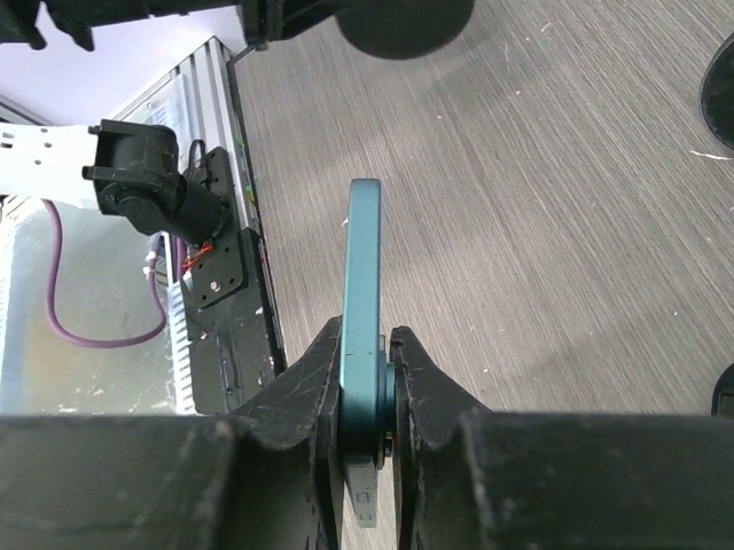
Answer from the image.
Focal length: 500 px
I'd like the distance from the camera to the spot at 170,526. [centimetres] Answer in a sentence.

Seen from the camera, the spot at 170,526 lies at a depth of 3.1cm.

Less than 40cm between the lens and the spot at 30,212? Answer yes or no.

no

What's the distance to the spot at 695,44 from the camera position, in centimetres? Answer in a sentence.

From the lens, the spot at 695,44 is about 36.1cm away.

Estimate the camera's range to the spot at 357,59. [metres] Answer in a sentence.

The distance between the lens and the spot at 357,59 is 0.546m.

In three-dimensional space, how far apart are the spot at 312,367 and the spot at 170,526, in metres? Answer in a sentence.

The direct distance between the spot at 312,367 and the spot at 170,526 works out to 0.074m.

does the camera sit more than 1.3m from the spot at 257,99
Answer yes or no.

no

